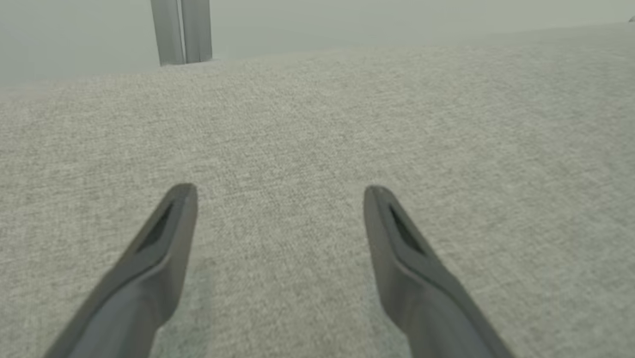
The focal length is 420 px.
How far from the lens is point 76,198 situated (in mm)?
127

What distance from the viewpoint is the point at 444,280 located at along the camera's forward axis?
0.078m

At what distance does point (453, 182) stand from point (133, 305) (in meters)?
0.117

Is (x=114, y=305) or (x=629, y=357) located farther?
(x=629, y=357)

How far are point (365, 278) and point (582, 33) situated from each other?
319mm

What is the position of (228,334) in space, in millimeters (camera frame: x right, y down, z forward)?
(-21, 36, 97)

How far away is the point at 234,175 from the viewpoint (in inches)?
5.69

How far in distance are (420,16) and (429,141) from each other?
59.4cm

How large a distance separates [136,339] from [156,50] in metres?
0.536

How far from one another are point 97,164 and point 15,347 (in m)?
0.072

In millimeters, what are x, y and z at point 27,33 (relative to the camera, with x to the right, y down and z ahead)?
(-337, -170, 449)

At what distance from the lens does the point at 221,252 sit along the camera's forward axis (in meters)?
0.116

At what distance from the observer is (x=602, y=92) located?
0.230 metres

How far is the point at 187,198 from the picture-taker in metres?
0.095

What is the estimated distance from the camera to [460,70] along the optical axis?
24.6 cm

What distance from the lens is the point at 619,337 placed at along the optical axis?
4.27 inches

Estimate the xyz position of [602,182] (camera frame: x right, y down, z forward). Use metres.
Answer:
(0.101, 0.001, 0.161)

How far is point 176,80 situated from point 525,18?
0.797 metres

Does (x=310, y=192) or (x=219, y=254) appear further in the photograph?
(x=310, y=192)

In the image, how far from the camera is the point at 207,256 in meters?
0.114

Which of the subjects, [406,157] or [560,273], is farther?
[406,157]

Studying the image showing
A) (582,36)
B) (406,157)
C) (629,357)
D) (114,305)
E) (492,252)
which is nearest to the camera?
(114,305)

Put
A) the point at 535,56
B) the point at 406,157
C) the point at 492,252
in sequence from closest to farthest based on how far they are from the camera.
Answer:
the point at 492,252
the point at 406,157
the point at 535,56
